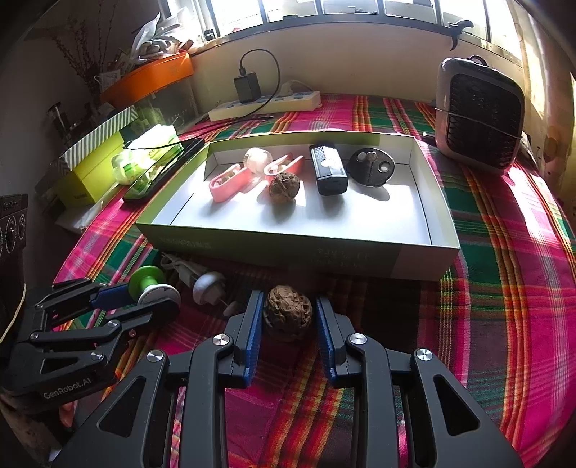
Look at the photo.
The walnut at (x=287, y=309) is fixed. To meet it, should the shallow box at (x=395, y=229) go farther from the camera or closer to the camera? Pick one of those two.
A) closer B) farther

A)

Is the shallow box at (x=395, y=229) positioned on the right or on the left of the walnut, as seen in the image?
A) left B) right

B)

In the camera image, is the walnut up or down from the shallow box at (x=395, y=229)?
A) down B) up

A)

The black remote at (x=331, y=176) won't move. To reach it, does the walnut go up or down in the image?
A) down B) up

B)

In comparison to the walnut, how is the black remote placed relative to the camera: farther or closer?
A) farther B) closer

A)

I'm curious, is the walnut wider than 1.6in?
A) Yes B) No

B)

